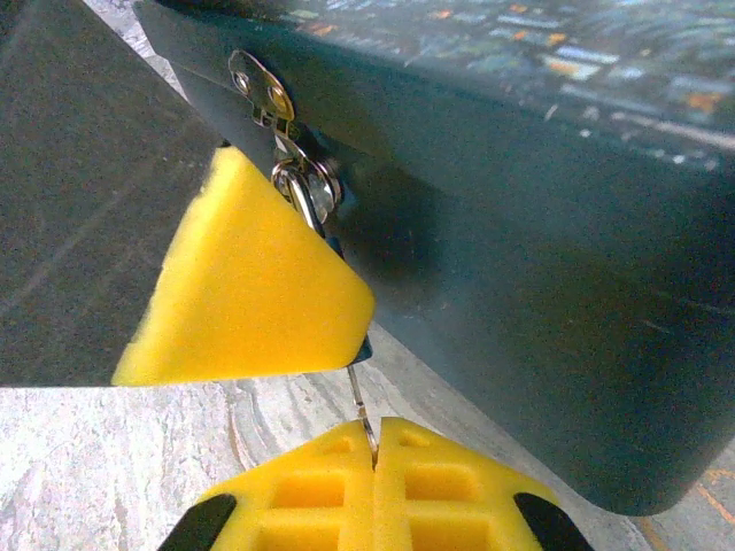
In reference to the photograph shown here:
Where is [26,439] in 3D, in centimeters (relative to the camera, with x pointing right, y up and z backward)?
(-17.3, -8.3, -22.5)

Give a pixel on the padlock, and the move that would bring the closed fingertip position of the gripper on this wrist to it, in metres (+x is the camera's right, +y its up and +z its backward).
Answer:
[308, 186], offset (-0.014, 0.054, -0.001)

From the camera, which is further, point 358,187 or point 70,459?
point 70,459

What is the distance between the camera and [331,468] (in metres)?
0.072

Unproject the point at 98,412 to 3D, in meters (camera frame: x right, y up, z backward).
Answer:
(-0.129, -0.065, -0.212)

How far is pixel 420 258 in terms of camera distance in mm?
89

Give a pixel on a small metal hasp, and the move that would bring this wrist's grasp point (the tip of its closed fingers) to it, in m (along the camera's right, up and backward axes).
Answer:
[258,84], offset (-0.023, 0.073, 0.005)

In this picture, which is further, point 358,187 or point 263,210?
point 358,187

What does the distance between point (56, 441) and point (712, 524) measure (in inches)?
10.09

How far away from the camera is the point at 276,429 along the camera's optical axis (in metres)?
0.164

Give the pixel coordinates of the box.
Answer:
(517,230)

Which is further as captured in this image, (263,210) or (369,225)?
(369,225)

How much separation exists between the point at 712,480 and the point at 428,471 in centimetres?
8.1

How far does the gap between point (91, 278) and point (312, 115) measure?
0.046m

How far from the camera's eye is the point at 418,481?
0.072 metres

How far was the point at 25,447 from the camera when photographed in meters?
0.221

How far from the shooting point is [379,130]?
0.069 m

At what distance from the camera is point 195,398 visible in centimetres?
18.9

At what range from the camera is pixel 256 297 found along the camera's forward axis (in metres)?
0.065

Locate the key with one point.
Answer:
(362, 403)

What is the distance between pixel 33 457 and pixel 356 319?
0.226 meters
